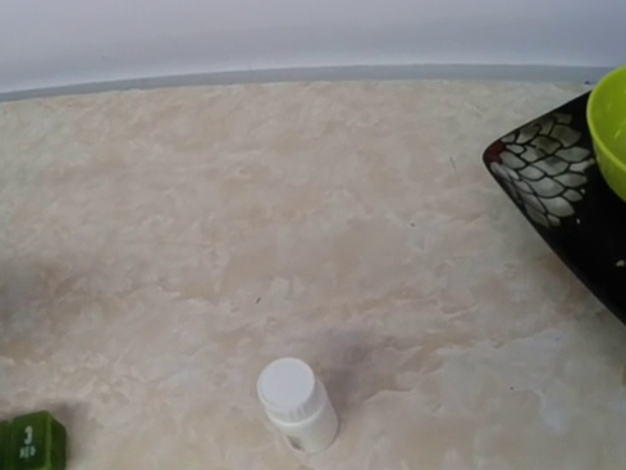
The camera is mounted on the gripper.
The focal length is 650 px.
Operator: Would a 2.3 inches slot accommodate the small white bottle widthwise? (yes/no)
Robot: yes
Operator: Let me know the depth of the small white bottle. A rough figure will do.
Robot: 12 inches
